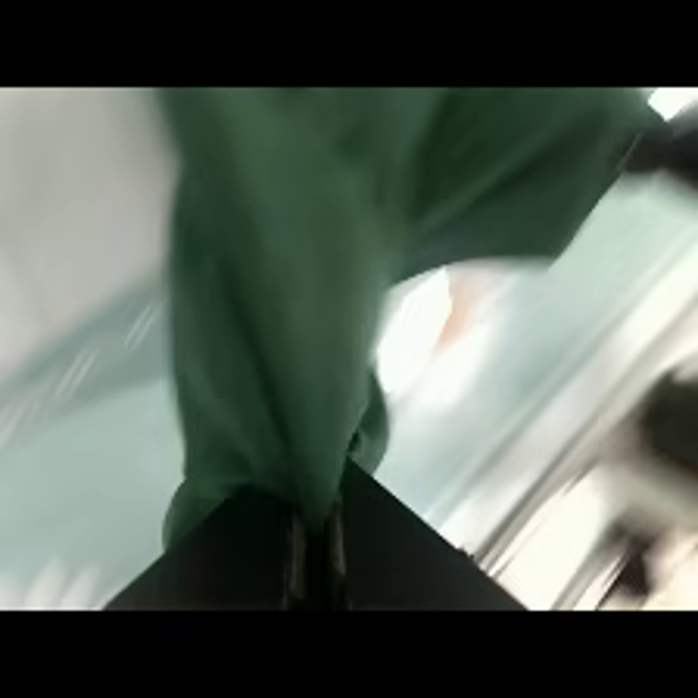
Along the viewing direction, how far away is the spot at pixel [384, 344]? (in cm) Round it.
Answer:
49 cm
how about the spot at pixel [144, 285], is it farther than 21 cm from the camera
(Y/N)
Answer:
Y
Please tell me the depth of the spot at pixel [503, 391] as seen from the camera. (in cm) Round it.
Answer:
59 cm
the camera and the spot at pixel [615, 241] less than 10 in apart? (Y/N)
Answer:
N
